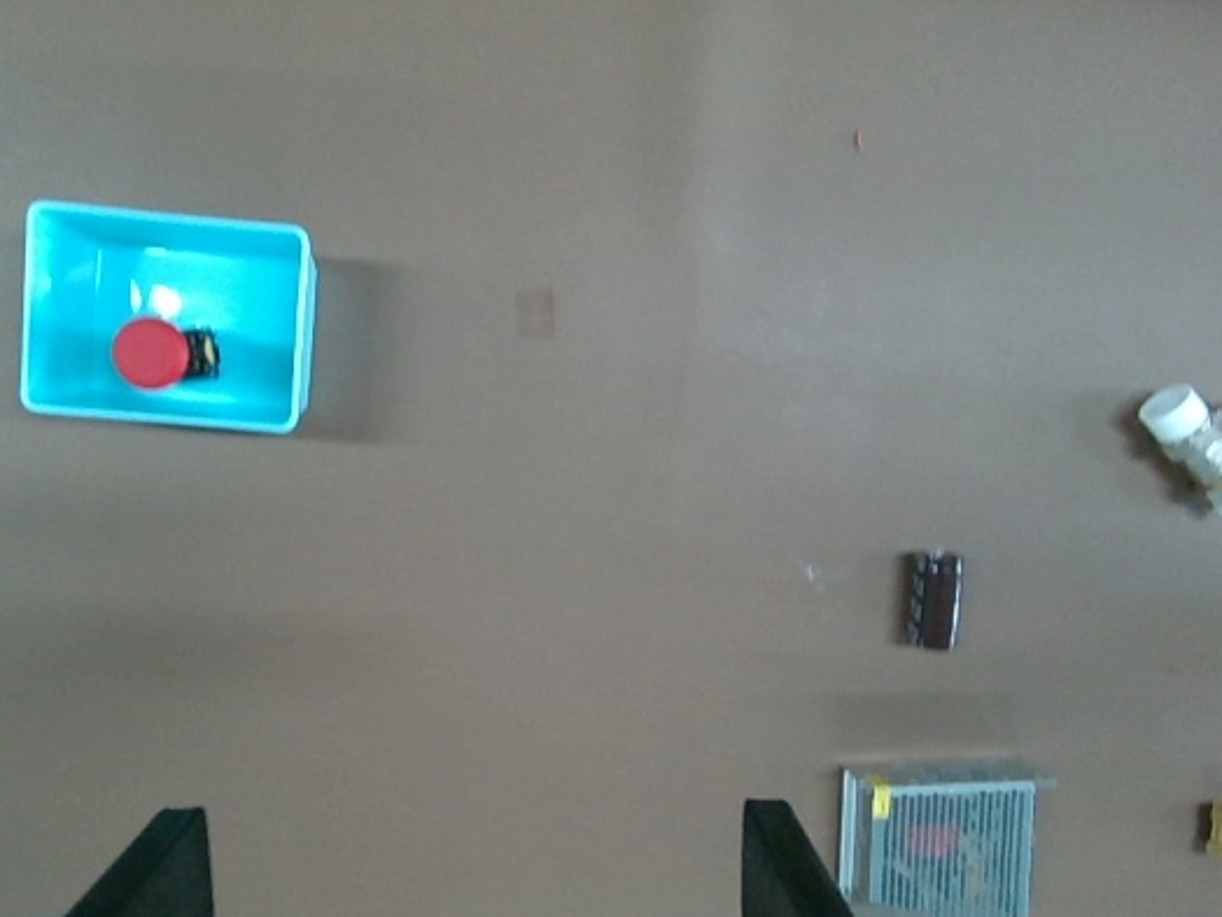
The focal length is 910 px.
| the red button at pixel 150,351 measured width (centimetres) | 3.8 |
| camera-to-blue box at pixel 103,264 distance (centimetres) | 53.7 |
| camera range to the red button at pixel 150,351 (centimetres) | 47.0 |
